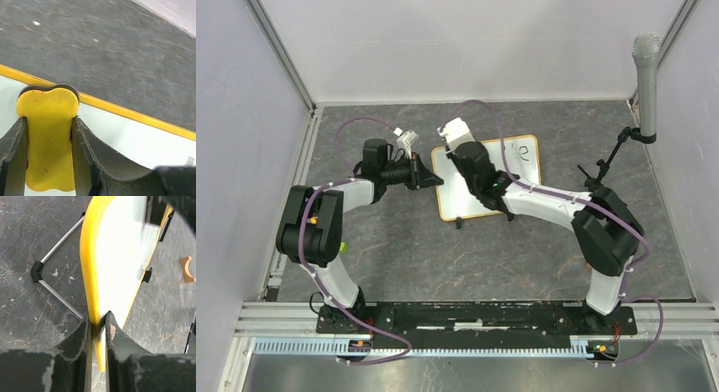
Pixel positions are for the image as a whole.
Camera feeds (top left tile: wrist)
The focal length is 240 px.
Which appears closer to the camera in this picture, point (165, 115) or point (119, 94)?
point (119, 94)

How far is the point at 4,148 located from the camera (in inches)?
3.47

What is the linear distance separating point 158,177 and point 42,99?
0.10 m

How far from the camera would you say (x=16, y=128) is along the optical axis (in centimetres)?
11.5

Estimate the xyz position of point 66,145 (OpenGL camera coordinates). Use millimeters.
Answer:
(-19, -28, -144)

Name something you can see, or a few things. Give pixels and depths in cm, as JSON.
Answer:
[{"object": "yellow eraser", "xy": [47, 103], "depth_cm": 13.7}]

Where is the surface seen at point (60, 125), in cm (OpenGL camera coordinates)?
(-2.2, -1.6, -14.1)

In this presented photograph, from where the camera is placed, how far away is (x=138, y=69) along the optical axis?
1.343 ft

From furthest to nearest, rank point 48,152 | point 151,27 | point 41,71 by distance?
point 151,27 > point 41,71 > point 48,152

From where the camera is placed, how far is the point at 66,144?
14.4cm

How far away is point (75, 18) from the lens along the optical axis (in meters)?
0.38

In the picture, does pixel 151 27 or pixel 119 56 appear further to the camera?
pixel 151 27

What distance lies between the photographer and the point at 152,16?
1.540 feet

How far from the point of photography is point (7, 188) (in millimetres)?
69

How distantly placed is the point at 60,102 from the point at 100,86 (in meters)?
0.23

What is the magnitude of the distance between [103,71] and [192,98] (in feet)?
0.56

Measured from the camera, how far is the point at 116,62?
1.291 feet

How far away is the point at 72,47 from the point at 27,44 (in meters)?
0.07
